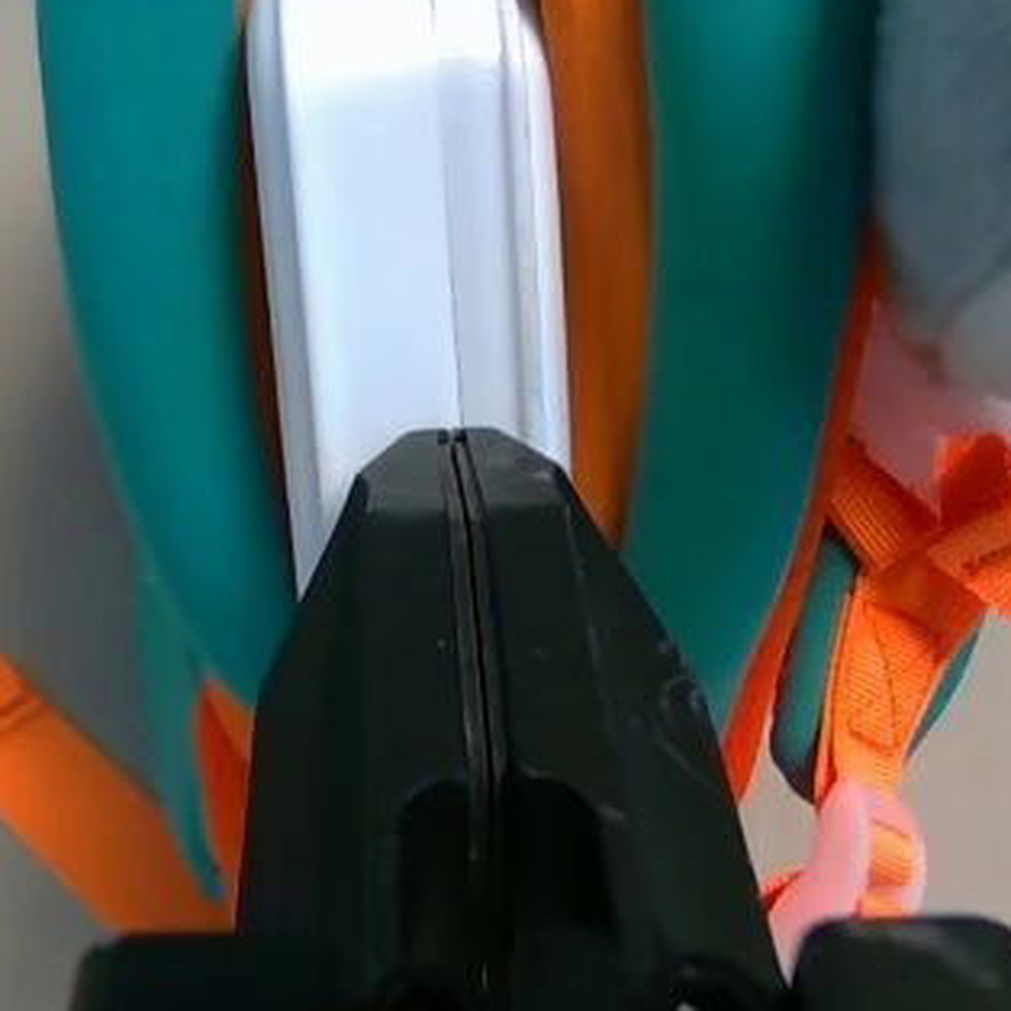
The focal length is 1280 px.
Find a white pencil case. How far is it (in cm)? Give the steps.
Position in the image: (413, 217)
Opposite edges: (269, 277), (557, 250)
Size in pixels = √((557 − 269)² + (277 − 250)²) = 289 px
Physical size ≈ 2.6 cm
Depth = focal length × physical size ÷ size in pixels = 1280 × 2.6 ÷ 289 = 11.5 cm
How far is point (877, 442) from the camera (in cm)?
19.4
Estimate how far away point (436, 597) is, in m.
0.092
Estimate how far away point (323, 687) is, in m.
0.085
